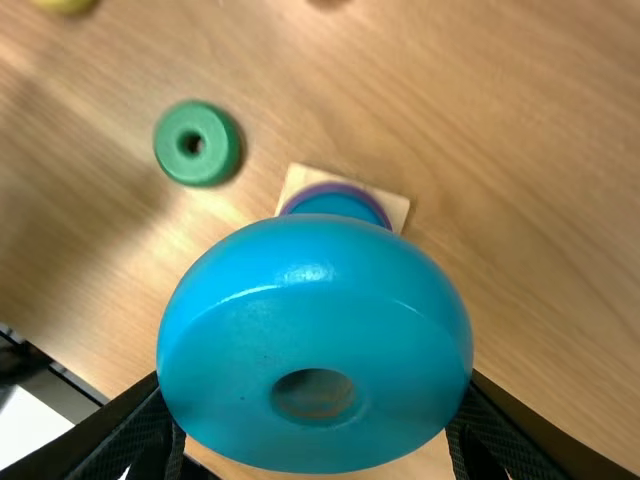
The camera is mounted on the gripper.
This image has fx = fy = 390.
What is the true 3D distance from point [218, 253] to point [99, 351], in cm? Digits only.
29.0

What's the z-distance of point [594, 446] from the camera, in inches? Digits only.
11.5

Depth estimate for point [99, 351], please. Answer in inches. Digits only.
11.9

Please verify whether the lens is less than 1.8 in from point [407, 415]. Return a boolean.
False

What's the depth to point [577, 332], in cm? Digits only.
28.2

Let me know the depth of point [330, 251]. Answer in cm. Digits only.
6.5

